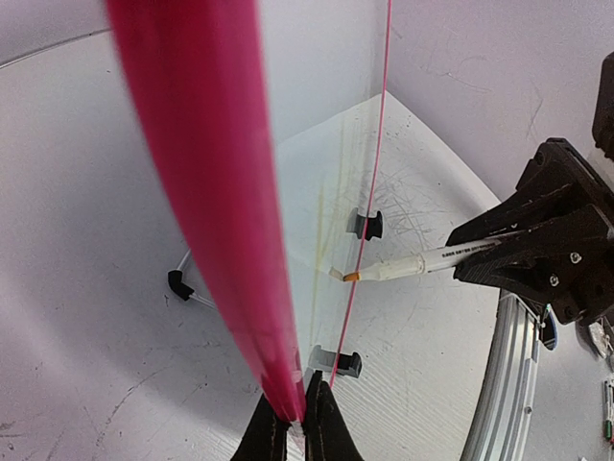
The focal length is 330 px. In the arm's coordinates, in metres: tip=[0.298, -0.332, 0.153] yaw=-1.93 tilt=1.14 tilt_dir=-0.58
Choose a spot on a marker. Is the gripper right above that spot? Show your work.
Marker: at (442, 258)
Spot straight below the gripper: (209, 411)
Offset right in the picture: about 0.063 m
Offset up in the picture: about 0.054 m
Picture right, in the arm's axes = (cos(yaw), sin(yaw)) = (cos(-1.93), sin(-1.93)) = (-0.352, -0.936)
Picture up, in the arm's axes = (-sin(yaw), cos(yaw)) = (0.936, -0.352)
Move = offset right * picture right + offset up * picture up = 0.063 * (-0.352, -0.936) + 0.054 * (0.936, -0.352) = (0.028, -0.078) m
New position = tip + move = (0.298, -0.332) + (0.028, -0.078) = (0.326, -0.410) m
Length of the move = sqrt(0.028^2 + (-0.078)^2) = 0.083 m
Lined up (within 0.02 m)? 0.083 >= 0.02, so no
